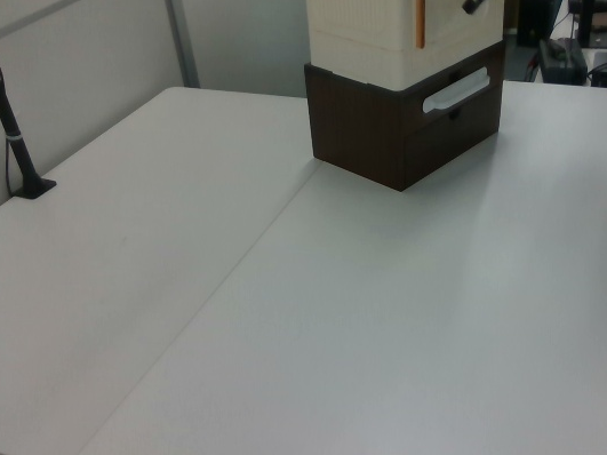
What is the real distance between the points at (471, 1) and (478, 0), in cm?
1.2
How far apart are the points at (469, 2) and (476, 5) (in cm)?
1.3
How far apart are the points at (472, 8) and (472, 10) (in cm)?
0.8
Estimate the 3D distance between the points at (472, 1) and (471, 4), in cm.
0.5
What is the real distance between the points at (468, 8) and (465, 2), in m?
0.011
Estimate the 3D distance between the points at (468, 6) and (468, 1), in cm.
0.8
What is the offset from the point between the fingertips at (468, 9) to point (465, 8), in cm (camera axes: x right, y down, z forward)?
-0.5, 0.0, -0.6
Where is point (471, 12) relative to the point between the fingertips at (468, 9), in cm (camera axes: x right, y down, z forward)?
0.5, 0.7, -0.8
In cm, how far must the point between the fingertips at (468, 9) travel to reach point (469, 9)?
1.2
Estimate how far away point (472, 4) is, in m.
1.256
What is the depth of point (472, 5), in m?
1.259
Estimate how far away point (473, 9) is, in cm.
127.0
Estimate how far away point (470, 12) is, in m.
1.267
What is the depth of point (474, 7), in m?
1.262
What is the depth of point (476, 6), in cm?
126.0
